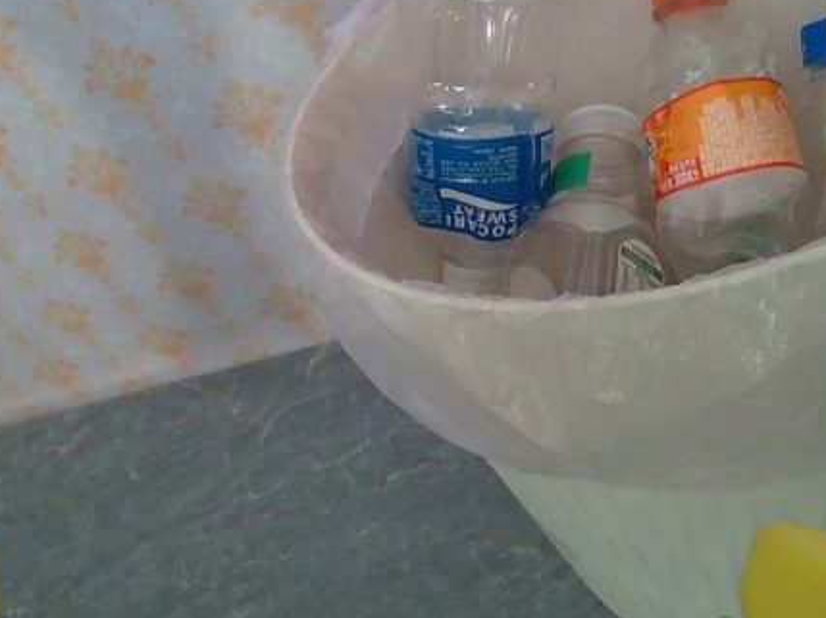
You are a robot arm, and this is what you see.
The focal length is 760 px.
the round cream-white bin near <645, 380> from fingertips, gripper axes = Right by 2.6 inches / down by 1.1 inches / forward by 3.3 inches.
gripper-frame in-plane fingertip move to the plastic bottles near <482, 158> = Right by 2.0 inches / down by 1.0 inches.
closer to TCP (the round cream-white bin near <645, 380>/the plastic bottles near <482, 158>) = The round cream-white bin.
